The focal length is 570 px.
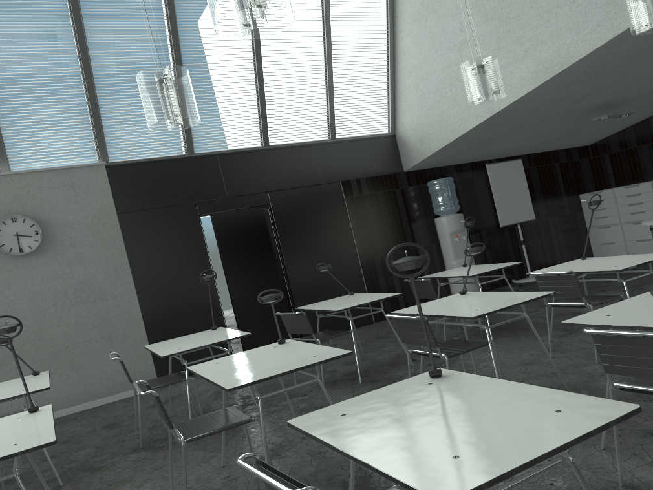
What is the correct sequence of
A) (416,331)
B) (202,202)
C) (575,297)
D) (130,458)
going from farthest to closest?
(202,202)
(575,297)
(130,458)
(416,331)

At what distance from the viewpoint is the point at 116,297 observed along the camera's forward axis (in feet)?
20.2

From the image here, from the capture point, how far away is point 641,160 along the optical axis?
368 inches

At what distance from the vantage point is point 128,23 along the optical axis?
6275mm

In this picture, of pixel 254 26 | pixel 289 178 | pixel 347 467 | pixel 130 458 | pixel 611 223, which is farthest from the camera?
pixel 611 223

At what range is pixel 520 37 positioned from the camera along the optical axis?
607 cm

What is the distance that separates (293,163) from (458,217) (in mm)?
2422

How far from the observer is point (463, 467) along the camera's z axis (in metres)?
1.41

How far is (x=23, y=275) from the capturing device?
19.0ft

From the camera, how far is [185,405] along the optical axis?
17.4 feet

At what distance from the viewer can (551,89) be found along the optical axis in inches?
245

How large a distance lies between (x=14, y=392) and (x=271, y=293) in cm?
361

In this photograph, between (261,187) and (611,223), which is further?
(611,223)

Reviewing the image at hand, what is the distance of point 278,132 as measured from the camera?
739 cm

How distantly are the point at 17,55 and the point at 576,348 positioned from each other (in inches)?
236

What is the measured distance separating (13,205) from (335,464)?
442cm

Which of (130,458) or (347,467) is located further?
(130,458)

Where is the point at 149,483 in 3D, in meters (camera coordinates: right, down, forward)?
(-1.09, 1.48, 3.55)

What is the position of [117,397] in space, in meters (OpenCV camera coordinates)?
(-2.22, 1.63, 6.11)

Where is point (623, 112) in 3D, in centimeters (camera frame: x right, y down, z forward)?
(395, -177, 763)

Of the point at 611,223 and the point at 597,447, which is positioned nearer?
the point at 597,447

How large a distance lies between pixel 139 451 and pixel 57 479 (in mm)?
557

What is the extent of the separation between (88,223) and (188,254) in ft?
3.85
